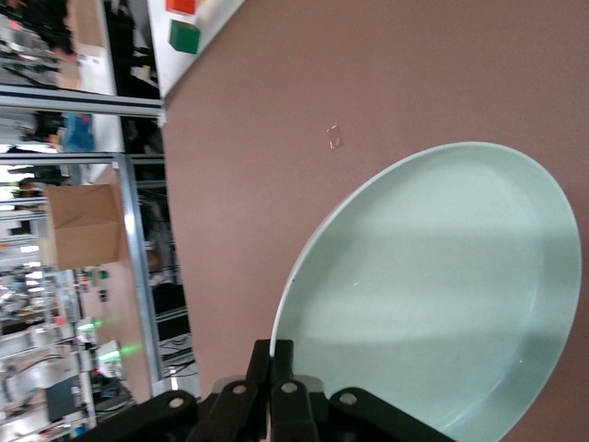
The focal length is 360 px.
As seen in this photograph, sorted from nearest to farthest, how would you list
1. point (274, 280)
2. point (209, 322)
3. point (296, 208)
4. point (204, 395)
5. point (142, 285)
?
point (296, 208) < point (274, 280) < point (209, 322) < point (204, 395) < point (142, 285)

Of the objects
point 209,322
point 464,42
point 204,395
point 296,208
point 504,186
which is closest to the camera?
point 504,186

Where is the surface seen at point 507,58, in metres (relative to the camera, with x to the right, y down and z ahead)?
(0.176, -0.140, 0.297)

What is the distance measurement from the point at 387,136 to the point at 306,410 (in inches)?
13.75

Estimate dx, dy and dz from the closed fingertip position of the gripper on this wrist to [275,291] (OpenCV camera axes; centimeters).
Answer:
(-2.7, 5.3, 45.5)

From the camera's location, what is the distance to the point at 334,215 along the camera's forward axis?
0.143 metres

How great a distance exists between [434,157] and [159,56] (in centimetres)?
95.0

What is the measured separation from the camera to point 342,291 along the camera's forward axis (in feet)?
0.524

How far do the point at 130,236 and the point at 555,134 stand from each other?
1440 millimetres

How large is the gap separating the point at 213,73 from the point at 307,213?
372 mm

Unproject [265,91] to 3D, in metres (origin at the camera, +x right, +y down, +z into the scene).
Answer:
(-0.051, -0.213, 0.569)

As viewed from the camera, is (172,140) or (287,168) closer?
(287,168)

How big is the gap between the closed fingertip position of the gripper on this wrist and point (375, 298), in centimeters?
5.5

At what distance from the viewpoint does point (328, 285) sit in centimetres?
15.6

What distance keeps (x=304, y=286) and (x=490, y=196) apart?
3.84 inches

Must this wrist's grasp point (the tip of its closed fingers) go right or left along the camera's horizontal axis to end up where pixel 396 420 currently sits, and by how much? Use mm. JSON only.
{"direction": "right", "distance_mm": 38}

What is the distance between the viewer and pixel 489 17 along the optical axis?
30.4 cm

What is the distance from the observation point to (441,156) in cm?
14.7

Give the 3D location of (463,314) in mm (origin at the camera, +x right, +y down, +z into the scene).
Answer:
(87, 47, 186)

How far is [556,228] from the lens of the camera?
177 mm

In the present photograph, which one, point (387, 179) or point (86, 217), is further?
point (86, 217)

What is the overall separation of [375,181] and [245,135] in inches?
20.70

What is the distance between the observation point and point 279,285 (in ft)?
1.991

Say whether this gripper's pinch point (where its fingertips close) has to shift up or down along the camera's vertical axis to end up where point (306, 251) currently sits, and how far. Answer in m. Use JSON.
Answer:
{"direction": "up", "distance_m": 0.052}

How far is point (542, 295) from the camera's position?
193 mm

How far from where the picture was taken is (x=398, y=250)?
16.4 cm

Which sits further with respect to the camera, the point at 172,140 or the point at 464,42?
the point at 172,140
